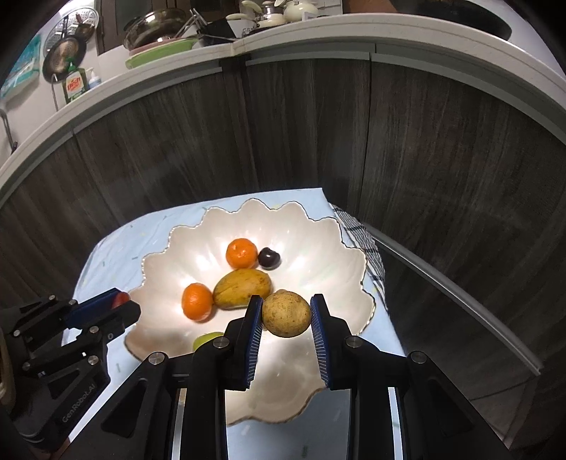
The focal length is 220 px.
| depth at the spot at 195,216 | 404 mm. |
| the spot at 415,166 to the spot at 178,133 straight line | 515 mm. |
| distance between the spot at 195,216 and the spot at 448,307 | 538 mm. |
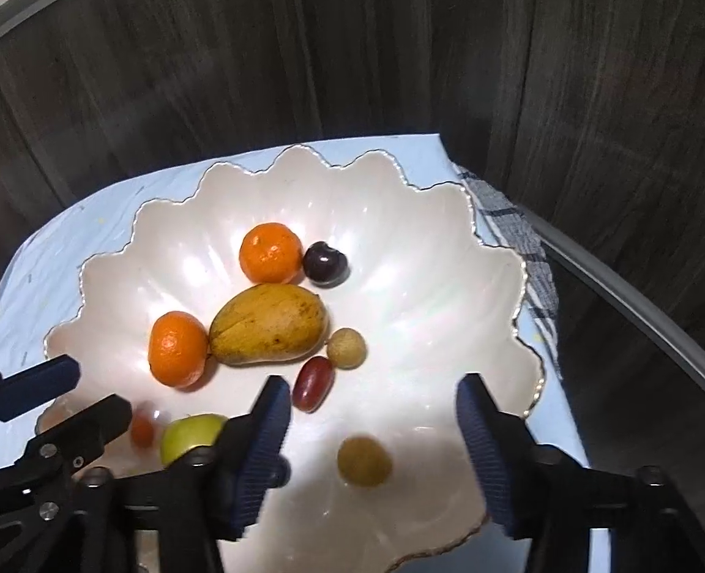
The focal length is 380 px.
| depth at the spot at 518,404 | 139 mm. |
| the spot at 466,368 to the spot at 518,404 straight line | 49 mm. |
| distance between the spot at 617,55 and the spot at 506,142 | 153 mm. |
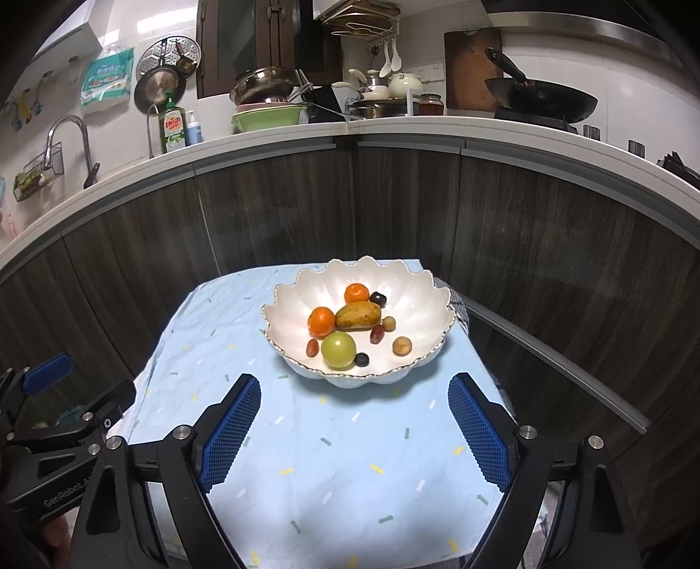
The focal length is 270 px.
| depth at the spot at 263,472 | 244 mm. |
| the spot at 266,156 to the spot at 196,367 straight line | 521 mm. |
| distance between the spot at 263,472 and the spot at 491,195 | 554 mm. |
